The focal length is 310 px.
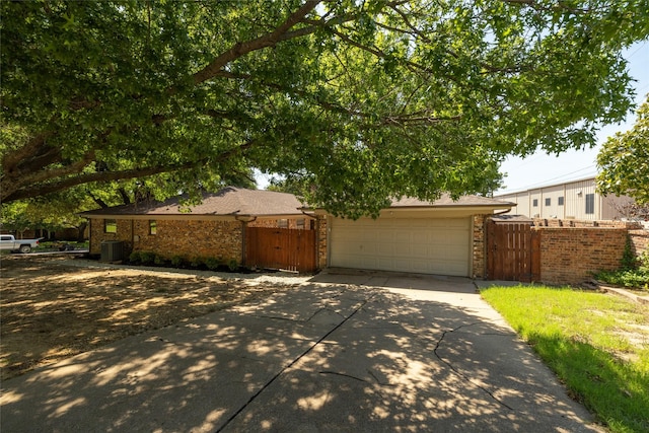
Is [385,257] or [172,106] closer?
[172,106]

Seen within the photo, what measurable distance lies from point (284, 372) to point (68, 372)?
275 cm

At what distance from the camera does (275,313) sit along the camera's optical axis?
6.56 metres

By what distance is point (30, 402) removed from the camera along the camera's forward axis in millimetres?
3248

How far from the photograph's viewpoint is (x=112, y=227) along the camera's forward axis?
17.5 meters

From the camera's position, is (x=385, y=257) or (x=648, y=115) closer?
(x=648, y=115)

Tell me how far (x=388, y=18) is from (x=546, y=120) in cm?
318

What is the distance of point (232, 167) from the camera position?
739 cm

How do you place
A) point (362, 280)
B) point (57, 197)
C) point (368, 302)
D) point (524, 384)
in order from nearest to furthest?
point (524, 384), point (368, 302), point (362, 280), point (57, 197)

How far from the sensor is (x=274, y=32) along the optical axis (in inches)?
185

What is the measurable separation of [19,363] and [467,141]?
804 cm

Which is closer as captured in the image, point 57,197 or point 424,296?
point 424,296

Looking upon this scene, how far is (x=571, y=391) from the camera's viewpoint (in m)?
3.49

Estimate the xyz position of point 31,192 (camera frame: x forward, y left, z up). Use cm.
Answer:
(738, 707, 59)

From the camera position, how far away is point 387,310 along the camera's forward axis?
687cm

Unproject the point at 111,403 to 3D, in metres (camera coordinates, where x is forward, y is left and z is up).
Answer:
(3.21, 2.25, -1.96)

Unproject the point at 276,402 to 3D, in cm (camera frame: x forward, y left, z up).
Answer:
(327, 52, -199)

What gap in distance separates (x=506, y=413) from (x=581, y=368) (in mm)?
1583

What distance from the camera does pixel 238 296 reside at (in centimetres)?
835

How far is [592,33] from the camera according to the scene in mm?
3428

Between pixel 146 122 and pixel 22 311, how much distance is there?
572 centimetres

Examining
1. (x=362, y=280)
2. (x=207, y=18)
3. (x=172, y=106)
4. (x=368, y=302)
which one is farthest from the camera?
(x=362, y=280)

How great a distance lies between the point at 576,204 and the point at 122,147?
1218 inches
